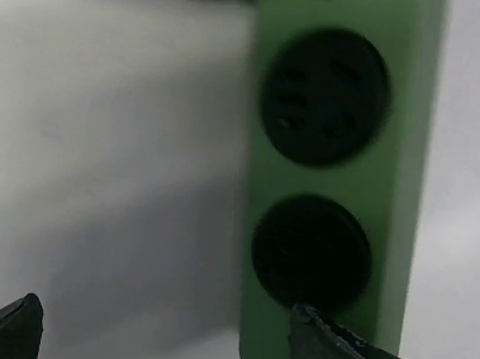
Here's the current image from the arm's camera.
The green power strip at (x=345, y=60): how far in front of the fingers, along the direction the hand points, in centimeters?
3.2 centimeters more.
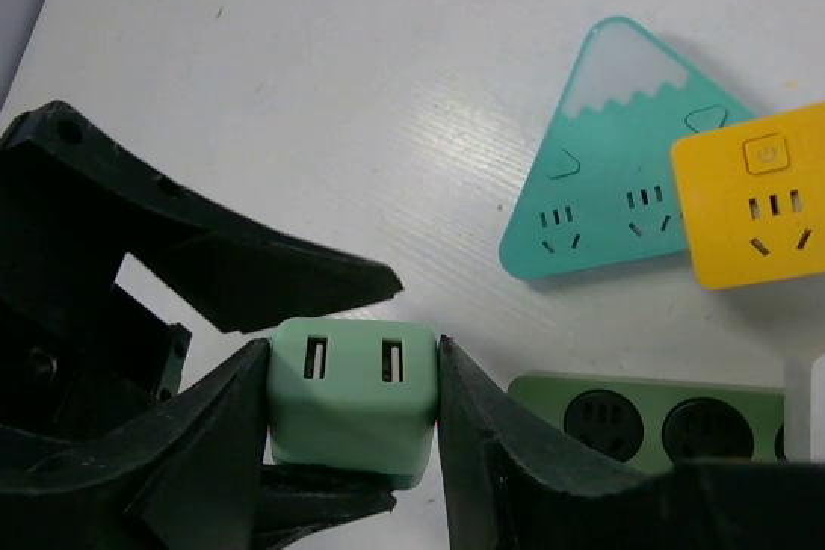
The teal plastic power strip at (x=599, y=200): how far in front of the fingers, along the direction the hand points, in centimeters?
13.6 centimeters more.
